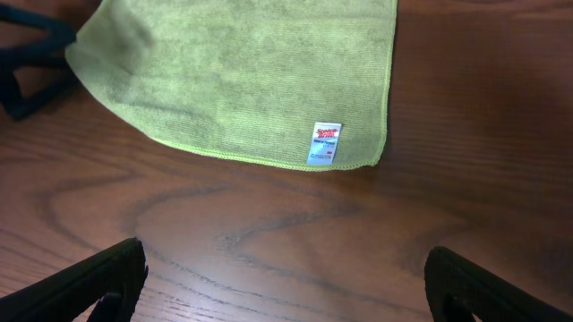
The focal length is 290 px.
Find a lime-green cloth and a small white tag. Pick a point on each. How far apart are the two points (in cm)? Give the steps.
Lime-green cloth: pixel (221, 72), depth ≈ 26.7 cm
Small white tag: pixel (327, 130), depth ≈ 23.8 cm
Offset across the image ≈ 10.8 cm
Depth offset = 26.7 − 23.8 = 2.9 cm
Straight-line distance = √(offset across the image² + depth offset²) = √(10.8² + 2.9²) = 11.2 cm
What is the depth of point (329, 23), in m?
0.260
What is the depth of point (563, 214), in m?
0.204
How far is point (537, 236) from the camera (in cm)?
20.3
